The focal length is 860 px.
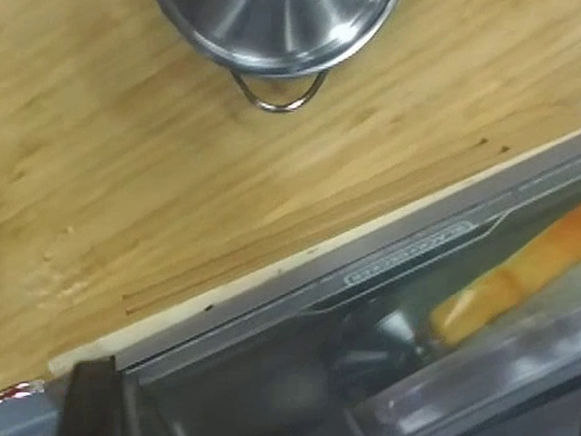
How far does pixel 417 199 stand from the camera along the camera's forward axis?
437 millimetres

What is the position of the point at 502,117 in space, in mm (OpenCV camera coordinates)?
(115, -54, 499)

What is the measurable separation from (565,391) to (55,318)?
0.961 ft

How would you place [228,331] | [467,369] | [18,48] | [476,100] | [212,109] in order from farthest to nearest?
[476,100] > [212,109] > [18,48] > [228,331] > [467,369]

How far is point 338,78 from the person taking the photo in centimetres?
47.3

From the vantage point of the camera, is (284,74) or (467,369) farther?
(284,74)

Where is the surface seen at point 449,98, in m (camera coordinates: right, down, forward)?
(0.085, -0.064, 0.490)

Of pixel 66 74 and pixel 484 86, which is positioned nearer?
pixel 66 74

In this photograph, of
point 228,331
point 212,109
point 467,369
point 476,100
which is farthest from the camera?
point 476,100

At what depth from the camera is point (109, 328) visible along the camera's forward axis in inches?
16.46

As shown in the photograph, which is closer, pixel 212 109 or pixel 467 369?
pixel 467 369

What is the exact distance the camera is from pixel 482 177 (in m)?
0.431

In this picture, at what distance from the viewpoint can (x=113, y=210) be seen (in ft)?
1.525

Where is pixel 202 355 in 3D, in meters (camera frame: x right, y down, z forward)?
(-0.041, 0.064, 0.394)

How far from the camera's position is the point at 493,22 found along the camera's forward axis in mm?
484

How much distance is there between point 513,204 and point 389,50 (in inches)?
4.76

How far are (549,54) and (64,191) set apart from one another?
273mm

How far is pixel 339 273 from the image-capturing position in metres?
0.399

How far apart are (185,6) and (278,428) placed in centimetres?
19.1

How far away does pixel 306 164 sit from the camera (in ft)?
1.581

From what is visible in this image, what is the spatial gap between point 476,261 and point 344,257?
61mm

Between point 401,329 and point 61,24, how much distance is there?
8.90 inches

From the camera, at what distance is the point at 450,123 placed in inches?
19.44
